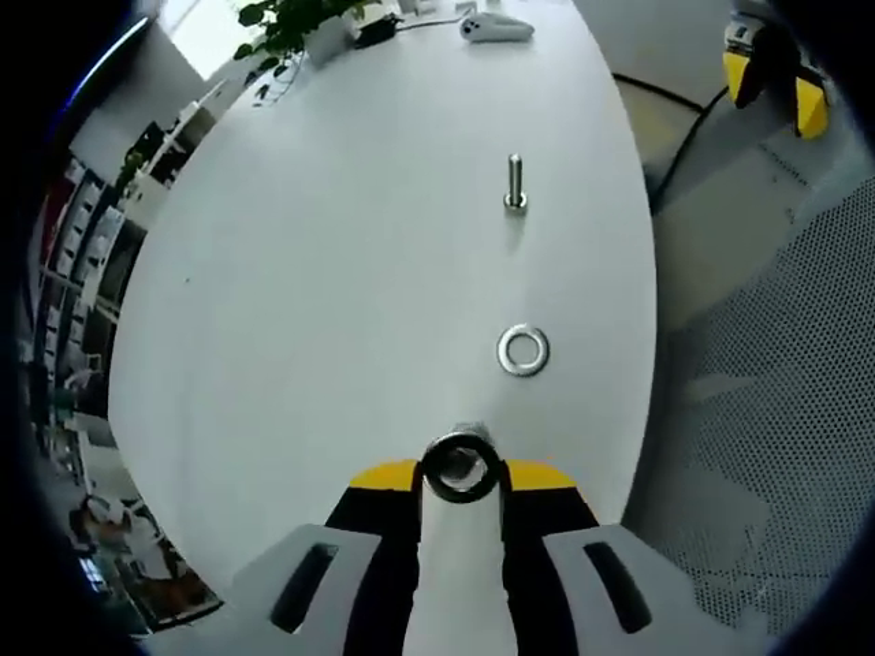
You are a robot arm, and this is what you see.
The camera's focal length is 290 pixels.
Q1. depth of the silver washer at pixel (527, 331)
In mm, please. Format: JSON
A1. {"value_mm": 206}

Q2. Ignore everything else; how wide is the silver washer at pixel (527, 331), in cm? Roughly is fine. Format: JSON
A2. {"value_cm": 4}

